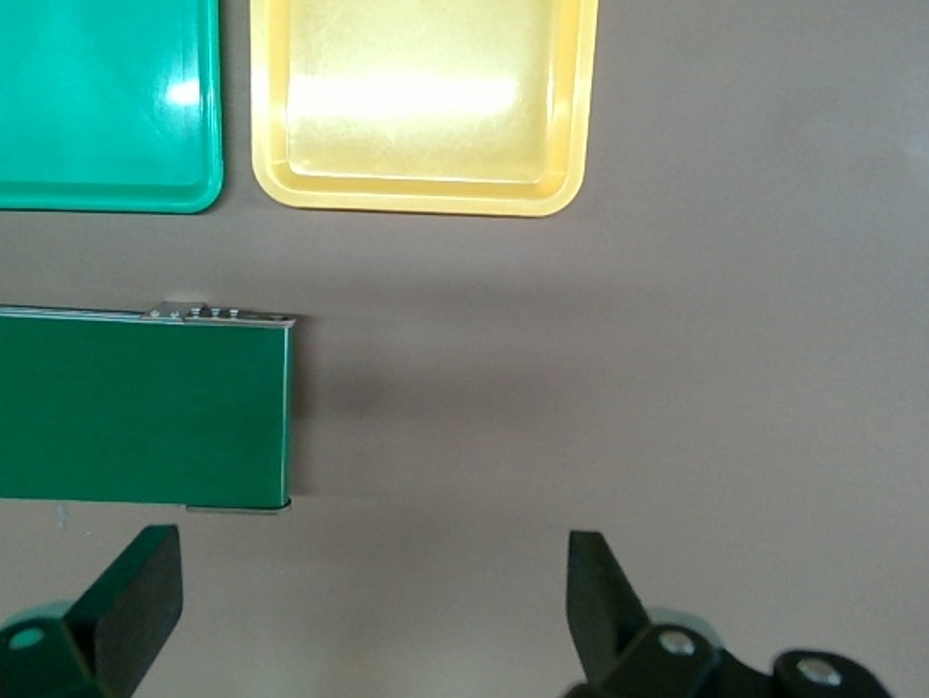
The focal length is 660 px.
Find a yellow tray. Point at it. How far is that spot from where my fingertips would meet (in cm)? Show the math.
Where the fingertips would meet: pixel (380, 547), depth: about 16.4 cm
Yellow tray: pixel (425, 26), depth: about 52.7 cm
Ahead = object depth - fingertip depth = 52.7 - 16.4 = 36.3 cm
Right of the fingertips: about 1.2 cm
Down from the fingertips: about -28.4 cm
Distance = sqrt(ahead^2 + right^2 + down^2) = sqrt(36.3^2 + 1.2^2 + (-28.4)^2) = 46.1 cm
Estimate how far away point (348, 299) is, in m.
0.565
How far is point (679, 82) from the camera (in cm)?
54.2
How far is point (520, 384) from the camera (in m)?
0.584
